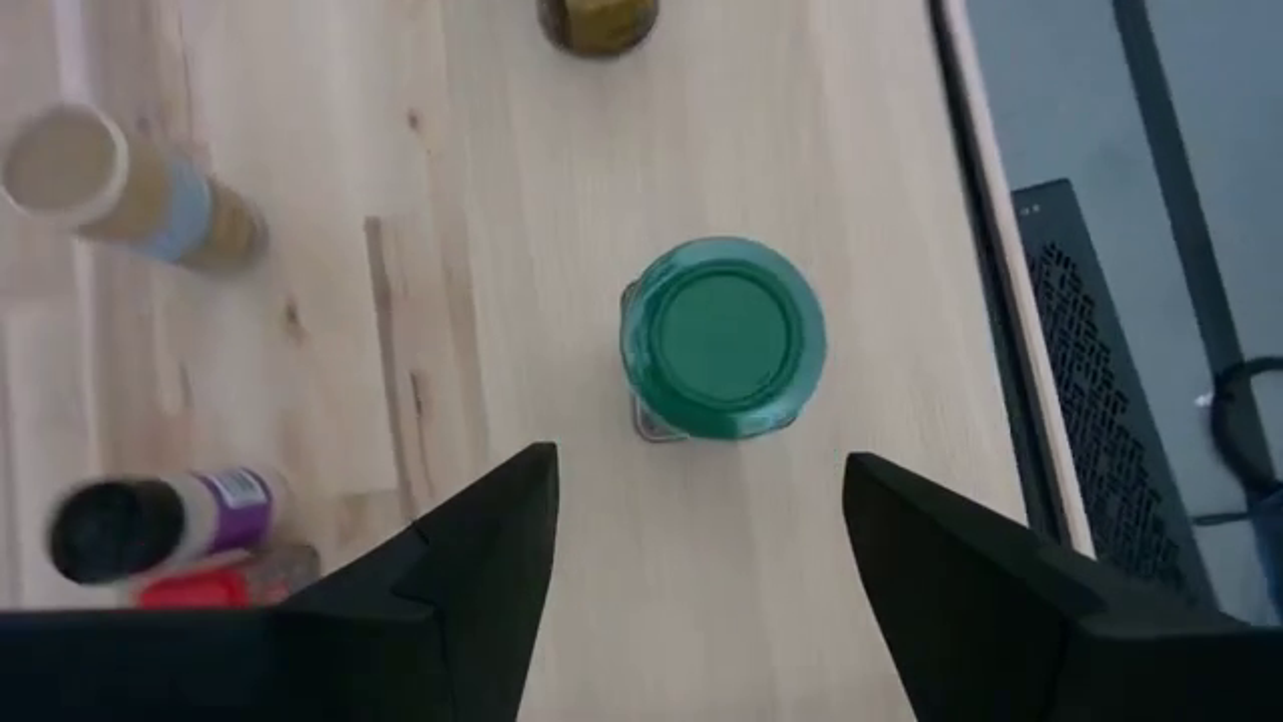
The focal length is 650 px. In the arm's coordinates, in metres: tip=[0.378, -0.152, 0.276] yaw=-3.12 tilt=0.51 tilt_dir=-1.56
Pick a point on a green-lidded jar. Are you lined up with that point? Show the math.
Green-lidded jar: pixel (722, 339)
Where the gripper would land: (670, 473)
Error right in the image: about 0.007 m
Error up in the image: about 0.030 m
Image right, in the arm's axes = (cos(yaw), sin(yaw)) = (cos(-3.12), sin(-3.12)) = (-1.000, -0.022)
Image up, in the arm's axes = (-sin(yaw), cos(yaw)) = (0.022, -1.000)
Move = error right * image right + error up * image up = 0.007 * (-1.000, -0.022) + 0.030 * (0.022, -1.000) = (-0.006, -0.030) m
New position = tip + move = (0.378, -0.152) + (-0.006, -0.030) = (0.372, -0.182) m
Distance to move = sqrt((-0.006)^2 + (-0.030)^2) = 0.031 m
Lined up (within 0.02 m)? 0.031 >= 0.02, so no
